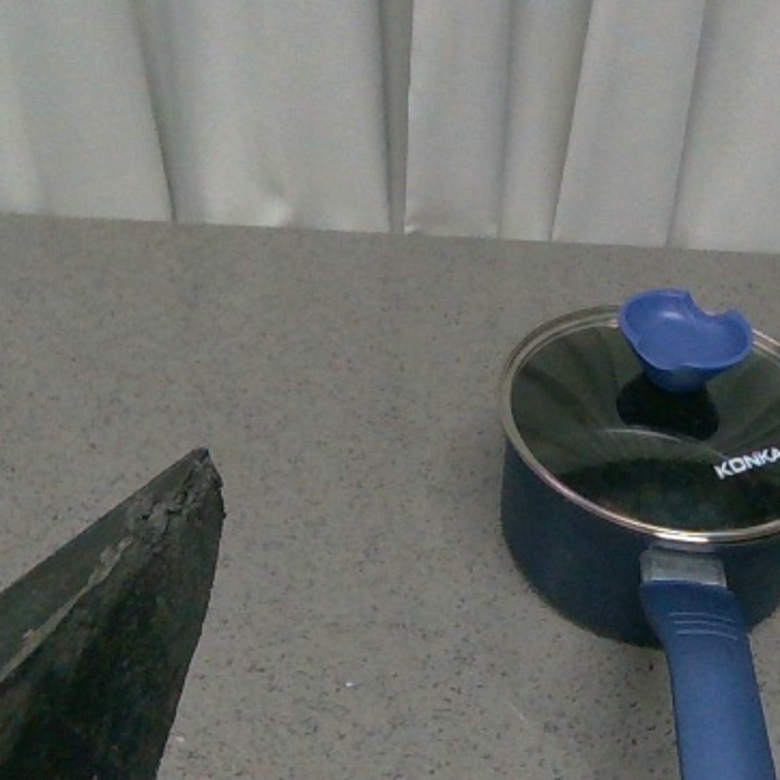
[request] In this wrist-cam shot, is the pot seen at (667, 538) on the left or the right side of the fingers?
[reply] right
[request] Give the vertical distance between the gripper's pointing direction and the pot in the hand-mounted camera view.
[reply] down by 18.4cm
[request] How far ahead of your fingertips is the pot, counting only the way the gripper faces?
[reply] around 18.1cm
